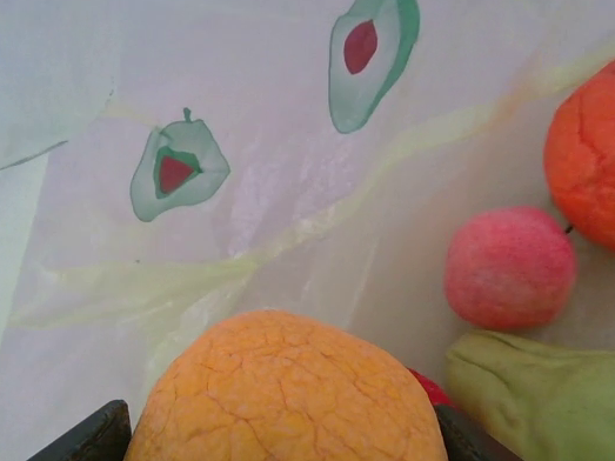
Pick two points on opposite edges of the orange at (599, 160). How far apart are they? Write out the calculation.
Real size ≈ 5.2 cm
Edges: (599, 72), (599, 242)
Size in pixels = 242 − 72 = 170 px
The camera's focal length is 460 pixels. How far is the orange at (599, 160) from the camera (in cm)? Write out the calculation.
Distance = focal length × real size ÷ size in pixels = 460 × 5.2 ÷ 170 = 14.1 cm
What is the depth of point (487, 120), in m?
0.205
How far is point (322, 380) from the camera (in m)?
0.076
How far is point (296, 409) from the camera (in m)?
0.071
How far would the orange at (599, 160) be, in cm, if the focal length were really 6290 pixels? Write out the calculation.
Distance = focal length × real size ÷ size in pixels = 6290 × 5.2 ÷ 170 = 192.4 cm
